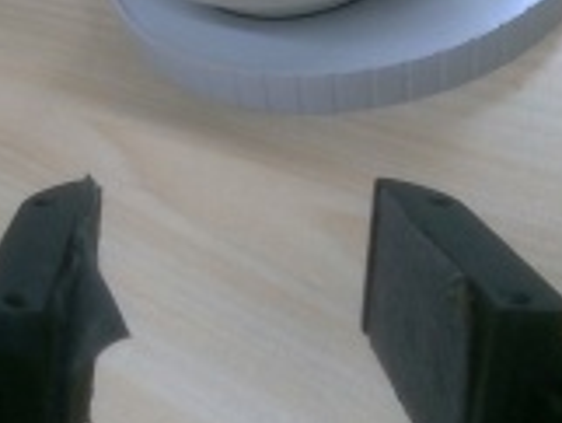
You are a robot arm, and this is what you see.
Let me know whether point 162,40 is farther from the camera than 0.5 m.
No.
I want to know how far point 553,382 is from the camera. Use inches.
3.1 in.
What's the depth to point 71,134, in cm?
24.3 cm.
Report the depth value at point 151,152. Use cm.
23.3 cm.
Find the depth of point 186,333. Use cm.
19.0 cm.
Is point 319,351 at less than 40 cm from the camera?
Yes.
